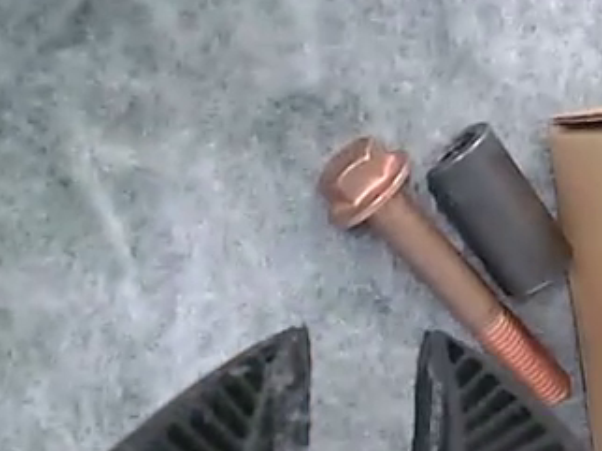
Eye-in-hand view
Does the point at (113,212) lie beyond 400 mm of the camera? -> No.
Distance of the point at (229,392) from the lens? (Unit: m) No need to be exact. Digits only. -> 0.11
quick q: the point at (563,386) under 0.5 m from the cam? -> Yes.
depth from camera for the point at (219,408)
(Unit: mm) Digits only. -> 112
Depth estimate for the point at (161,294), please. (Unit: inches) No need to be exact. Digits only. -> 7
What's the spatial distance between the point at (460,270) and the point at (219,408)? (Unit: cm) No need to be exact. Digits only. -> 8
